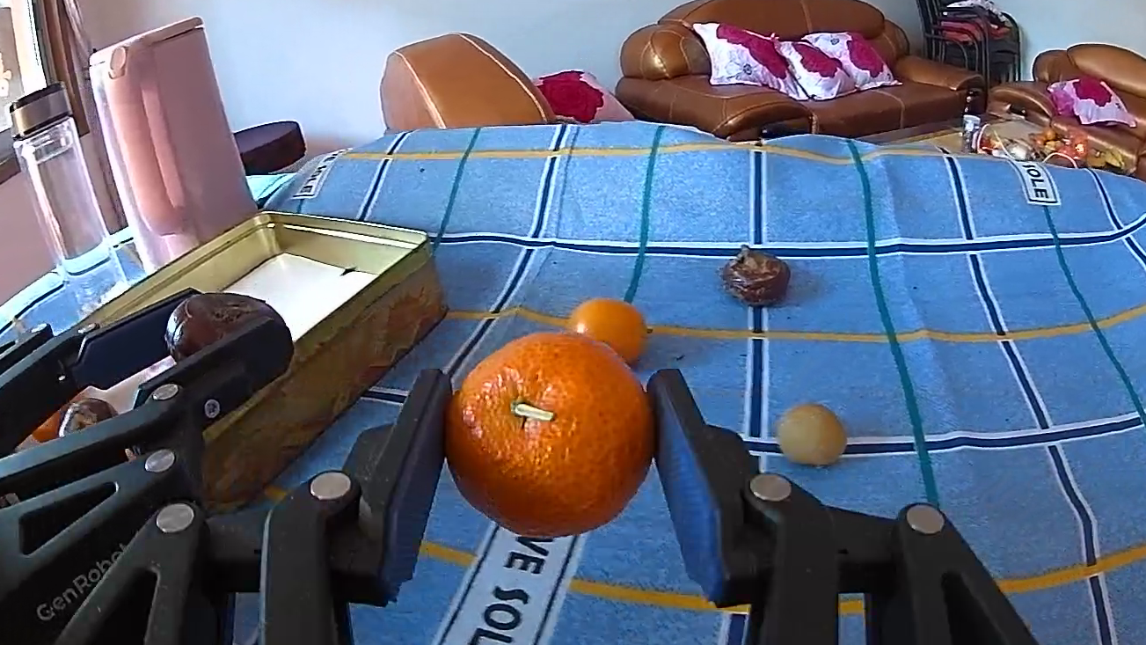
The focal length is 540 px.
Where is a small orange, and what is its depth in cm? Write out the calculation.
Position in the image: (609, 321)
Opposite edges: (579, 305), (645, 342)
Size in the image = √((645 − 579)² + (342 − 305)²) = 76 px
Real size ≈ 3.8 cm
Distance from the camera = focal length × real size ÷ size in the image = 540 × 3.8 ÷ 76 = 27.0 cm
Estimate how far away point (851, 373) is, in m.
0.23
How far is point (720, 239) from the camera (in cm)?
34.2
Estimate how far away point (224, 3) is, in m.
1.96
